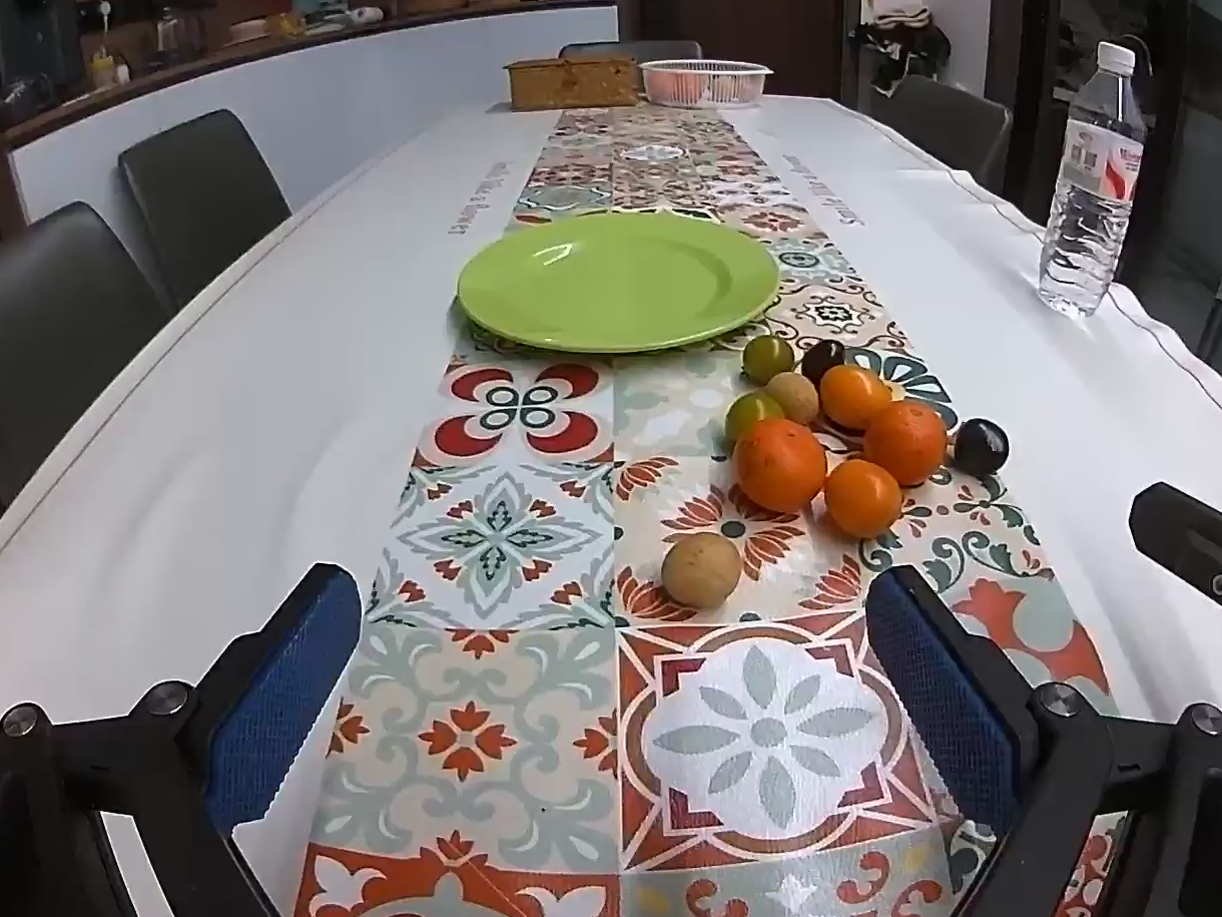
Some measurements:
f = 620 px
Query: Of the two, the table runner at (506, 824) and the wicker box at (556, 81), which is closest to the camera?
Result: The table runner.
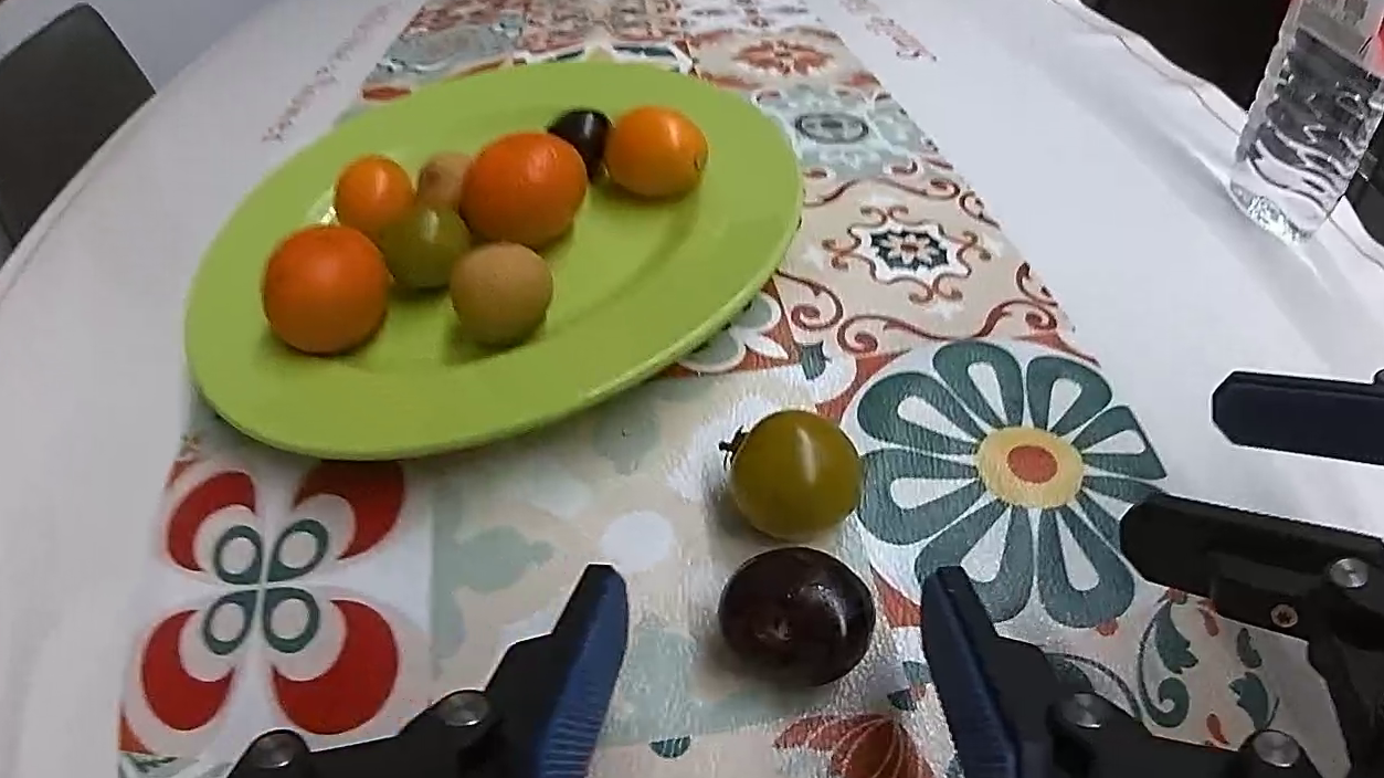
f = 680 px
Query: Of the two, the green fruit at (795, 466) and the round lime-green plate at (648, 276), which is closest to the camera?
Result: The green fruit.
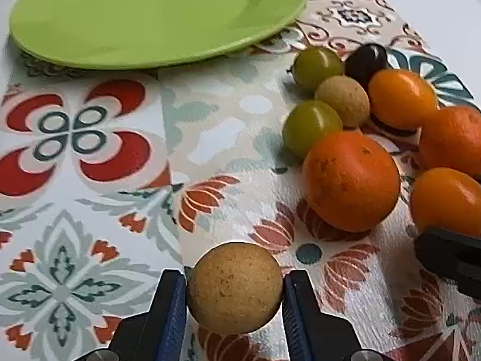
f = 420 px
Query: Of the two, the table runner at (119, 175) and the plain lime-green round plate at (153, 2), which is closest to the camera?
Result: The table runner.
